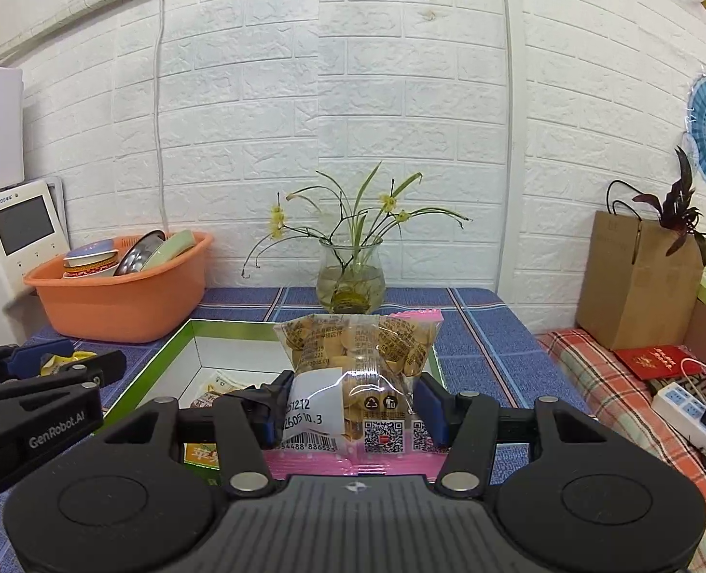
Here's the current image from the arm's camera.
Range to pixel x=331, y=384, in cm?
Roughly 11 cm.

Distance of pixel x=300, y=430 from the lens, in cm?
Roughly 11 cm.

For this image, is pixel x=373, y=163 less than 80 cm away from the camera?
Yes.

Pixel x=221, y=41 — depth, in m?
About 0.52 m.

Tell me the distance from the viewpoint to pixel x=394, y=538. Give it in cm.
4 cm from the camera.

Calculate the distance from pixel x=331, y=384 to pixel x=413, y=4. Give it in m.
~0.66 m

